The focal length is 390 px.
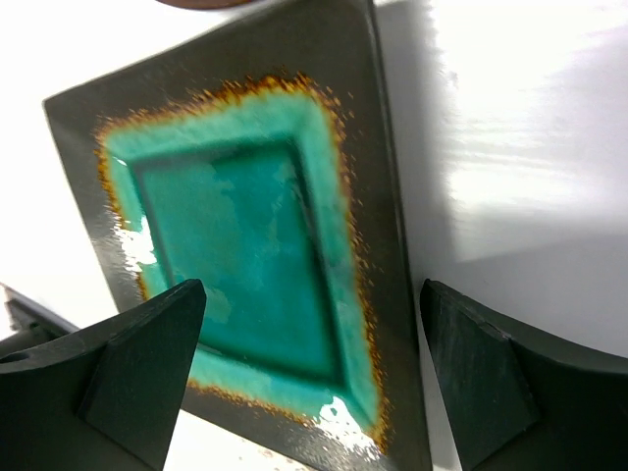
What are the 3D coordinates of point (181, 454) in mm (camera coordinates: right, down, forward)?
(-119, 203, 352)

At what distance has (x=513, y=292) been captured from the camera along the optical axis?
5.10 inches

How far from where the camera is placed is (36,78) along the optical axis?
264 mm

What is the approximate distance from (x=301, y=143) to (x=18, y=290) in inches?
19.63

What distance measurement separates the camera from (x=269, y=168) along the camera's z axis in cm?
15.7

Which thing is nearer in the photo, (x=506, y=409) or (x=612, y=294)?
(x=506, y=409)

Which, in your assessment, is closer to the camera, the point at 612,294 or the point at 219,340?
the point at 612,294

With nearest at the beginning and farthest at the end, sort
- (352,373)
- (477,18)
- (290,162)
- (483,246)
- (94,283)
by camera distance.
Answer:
(477,18) < (483,246) < (290,162) < (352,373) < (94,283)

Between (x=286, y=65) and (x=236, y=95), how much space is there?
27 millimetres

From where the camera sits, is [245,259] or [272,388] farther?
[272,388]

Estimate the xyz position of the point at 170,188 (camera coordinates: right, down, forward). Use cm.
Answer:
(-7.2, -2.3, 19.8)

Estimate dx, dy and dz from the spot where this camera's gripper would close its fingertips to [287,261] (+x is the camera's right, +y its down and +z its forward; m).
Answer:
(-0.010, -0.009, 0.023)

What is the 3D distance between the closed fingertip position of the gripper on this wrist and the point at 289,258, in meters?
0.03

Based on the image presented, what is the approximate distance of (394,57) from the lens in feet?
0.41

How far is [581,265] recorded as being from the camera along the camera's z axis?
11.5 centimetres

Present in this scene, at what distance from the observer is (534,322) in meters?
0.13

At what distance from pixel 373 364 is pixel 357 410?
0.03 meters

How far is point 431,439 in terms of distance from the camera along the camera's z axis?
0.566 ft

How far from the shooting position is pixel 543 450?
0.228 ft

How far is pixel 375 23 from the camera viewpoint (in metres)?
0.12

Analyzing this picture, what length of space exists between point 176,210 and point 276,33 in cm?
10.7

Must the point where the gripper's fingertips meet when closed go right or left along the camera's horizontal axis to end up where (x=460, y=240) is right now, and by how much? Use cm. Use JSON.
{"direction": "right", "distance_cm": 5.2}

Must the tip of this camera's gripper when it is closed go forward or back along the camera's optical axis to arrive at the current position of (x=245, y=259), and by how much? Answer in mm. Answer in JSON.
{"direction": "forward", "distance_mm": 37}

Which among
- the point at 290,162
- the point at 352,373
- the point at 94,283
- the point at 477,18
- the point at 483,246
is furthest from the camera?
the point at 94,283

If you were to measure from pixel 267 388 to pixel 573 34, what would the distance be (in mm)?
201

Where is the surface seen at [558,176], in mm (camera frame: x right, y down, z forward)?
(72, -17, 110)

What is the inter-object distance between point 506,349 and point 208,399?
8.72 inches
